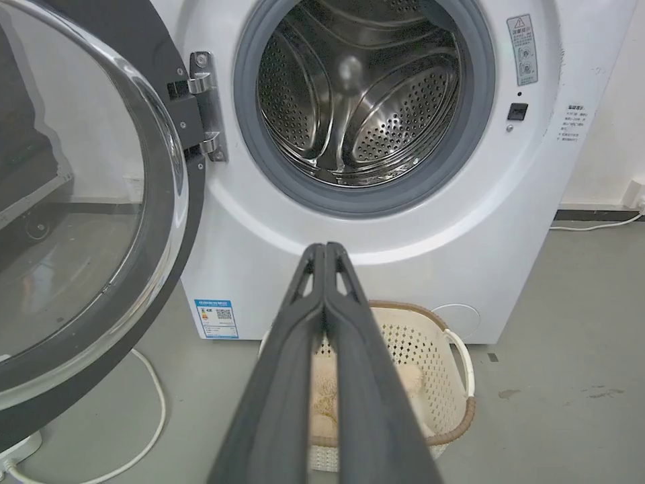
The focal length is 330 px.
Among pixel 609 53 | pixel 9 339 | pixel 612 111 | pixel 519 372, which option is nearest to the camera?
pixel 9 339

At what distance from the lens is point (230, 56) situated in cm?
40.2

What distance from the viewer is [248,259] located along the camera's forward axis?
1.816 ft

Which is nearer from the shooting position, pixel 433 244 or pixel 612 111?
pixel 433 244

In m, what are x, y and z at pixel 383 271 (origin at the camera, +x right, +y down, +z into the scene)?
(0.102, 0.052, 0.555)

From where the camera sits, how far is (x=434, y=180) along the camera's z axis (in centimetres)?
47.6

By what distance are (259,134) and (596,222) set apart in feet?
3.970

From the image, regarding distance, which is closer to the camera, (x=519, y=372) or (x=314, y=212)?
(x=314, y=212)

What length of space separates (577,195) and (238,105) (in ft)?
3.742

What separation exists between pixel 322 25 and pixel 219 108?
1.173 feet

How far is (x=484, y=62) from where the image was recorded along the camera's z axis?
15.04 inches

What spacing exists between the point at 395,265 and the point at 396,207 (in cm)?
10.2

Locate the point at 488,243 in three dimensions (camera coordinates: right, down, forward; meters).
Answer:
(0.263, 0.002, 0.510)

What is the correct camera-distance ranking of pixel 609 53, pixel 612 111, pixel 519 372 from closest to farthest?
pixel 609 53 < pixel 519 372 < pixel 612 111

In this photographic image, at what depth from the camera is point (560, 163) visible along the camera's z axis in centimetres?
43.1

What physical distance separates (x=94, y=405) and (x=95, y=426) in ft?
0.139

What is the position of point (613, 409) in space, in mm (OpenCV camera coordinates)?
(537, 311, 568)

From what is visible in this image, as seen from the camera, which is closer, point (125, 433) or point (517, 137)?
point (517, 137)

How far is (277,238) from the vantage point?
53.8 centimetres

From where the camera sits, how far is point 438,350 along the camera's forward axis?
21.88 inches

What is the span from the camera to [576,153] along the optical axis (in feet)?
1.381

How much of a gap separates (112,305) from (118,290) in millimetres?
17

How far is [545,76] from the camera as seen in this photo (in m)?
0.387
